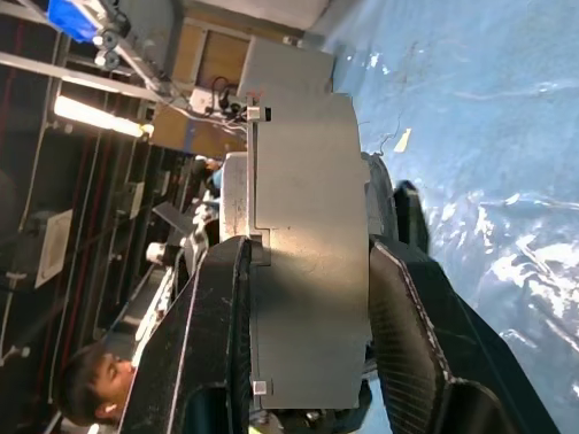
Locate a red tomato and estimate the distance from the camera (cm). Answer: I can't spot any red tomato.
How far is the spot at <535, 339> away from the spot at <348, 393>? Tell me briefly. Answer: Somewhere around 16.0 centimeters.
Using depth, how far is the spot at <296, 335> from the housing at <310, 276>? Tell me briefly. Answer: Best guess: 1.4 centimeters.
